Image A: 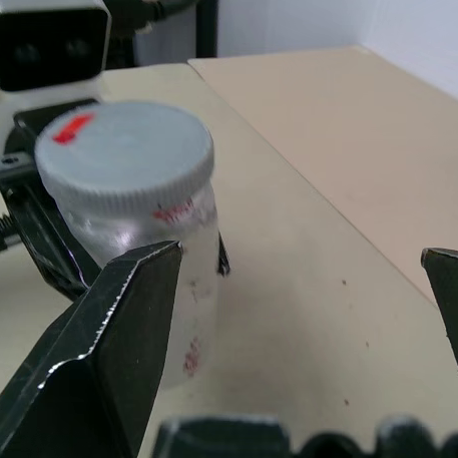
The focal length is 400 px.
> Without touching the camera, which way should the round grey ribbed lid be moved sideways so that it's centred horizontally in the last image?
right
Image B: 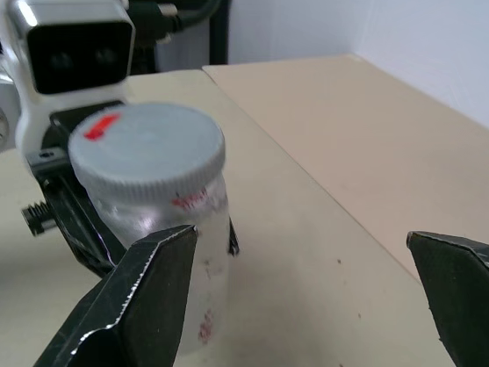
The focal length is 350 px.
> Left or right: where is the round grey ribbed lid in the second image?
left
